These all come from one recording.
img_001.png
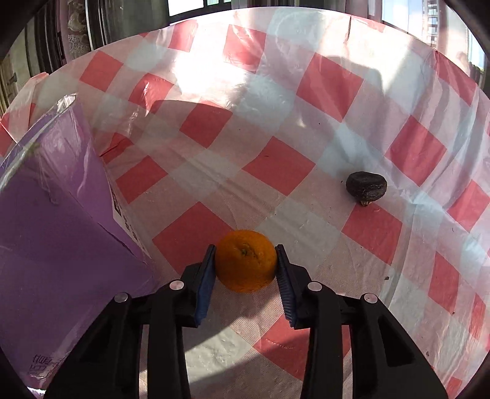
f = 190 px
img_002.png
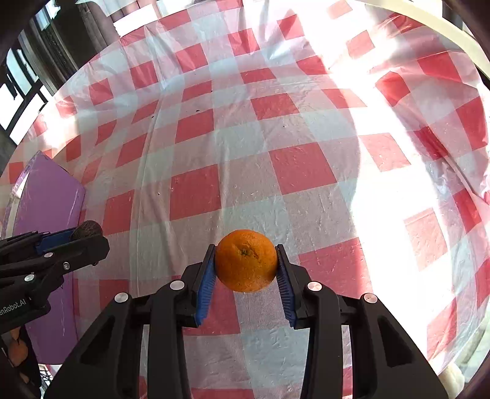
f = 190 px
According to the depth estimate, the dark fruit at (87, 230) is four inches from the camera.
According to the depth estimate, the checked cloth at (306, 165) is seven inches from the camera.
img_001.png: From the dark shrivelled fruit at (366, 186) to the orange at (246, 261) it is five inches.
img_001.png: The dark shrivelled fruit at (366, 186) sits six inches from the camera.
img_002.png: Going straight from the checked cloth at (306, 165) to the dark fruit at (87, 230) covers eight inches.
